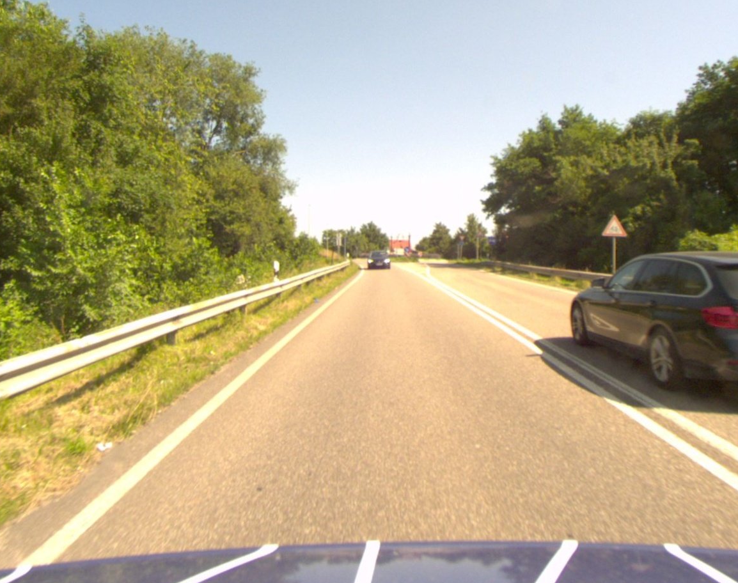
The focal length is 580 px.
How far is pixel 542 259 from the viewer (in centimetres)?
4318

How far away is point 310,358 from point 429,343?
7.55ft

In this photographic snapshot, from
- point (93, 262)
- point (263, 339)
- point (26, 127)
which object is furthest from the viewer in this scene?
point (26, 127)

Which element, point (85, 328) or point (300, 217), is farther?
point (300, 217)

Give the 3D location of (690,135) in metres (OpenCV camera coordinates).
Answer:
(19.41, -9.37, 34.32)

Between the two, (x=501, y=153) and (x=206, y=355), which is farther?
(x=501, y=153)

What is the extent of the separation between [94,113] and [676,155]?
2776cm

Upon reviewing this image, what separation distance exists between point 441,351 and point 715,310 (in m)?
4.43

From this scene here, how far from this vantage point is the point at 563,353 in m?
9.01

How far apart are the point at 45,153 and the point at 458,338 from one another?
38.8 ft

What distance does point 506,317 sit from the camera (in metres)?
13.9

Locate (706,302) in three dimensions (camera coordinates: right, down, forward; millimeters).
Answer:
(3251, 101, 5589)

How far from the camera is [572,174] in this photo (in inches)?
1489

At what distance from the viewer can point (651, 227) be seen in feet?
98.4

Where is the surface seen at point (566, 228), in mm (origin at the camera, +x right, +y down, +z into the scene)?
(12881, -4159, 37670)

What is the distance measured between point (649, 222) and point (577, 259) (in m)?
9.25

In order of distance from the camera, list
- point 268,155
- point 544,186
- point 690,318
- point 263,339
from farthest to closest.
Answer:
point 544,186, point 268,155, point 263,339, point 690,318

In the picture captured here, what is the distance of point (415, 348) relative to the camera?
32.0 feet

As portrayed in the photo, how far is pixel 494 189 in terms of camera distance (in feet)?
196

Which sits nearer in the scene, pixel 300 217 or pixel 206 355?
pixel 206 355

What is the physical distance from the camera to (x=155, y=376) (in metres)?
7.75

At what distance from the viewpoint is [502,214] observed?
5992cm

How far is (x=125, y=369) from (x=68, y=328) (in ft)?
17.9
